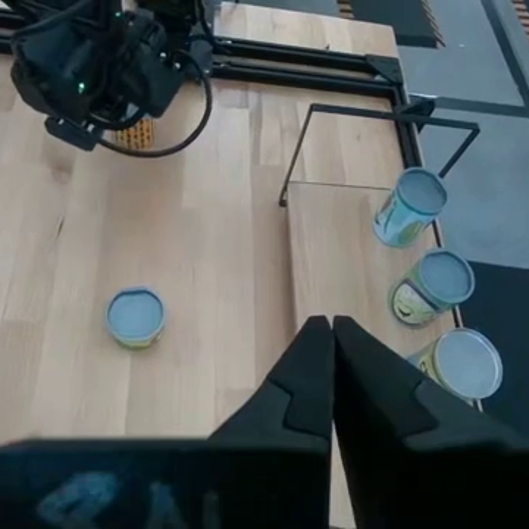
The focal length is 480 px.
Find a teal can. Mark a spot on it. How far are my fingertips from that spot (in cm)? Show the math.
Where the fingertips would meet: at (322, 342), depth: about 10.9 cm
Teal can: at (416, 200), depth: about 55.3 cm
Forward = object depth - fingertip depth = 55.3 - 10.9 = 44.4 cm
Right of the fingertips: about 15.2 cm
Down from the fingertips: about -8.9 cm
Total distance = sqrt(forward^2 + right^2 + down^2) = sqrt(44.4^2 + 15.2^2 + (-8.9)^2) = 47.8 cm
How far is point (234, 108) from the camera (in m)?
0.733
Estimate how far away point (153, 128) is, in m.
0.674
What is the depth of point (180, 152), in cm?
67.4
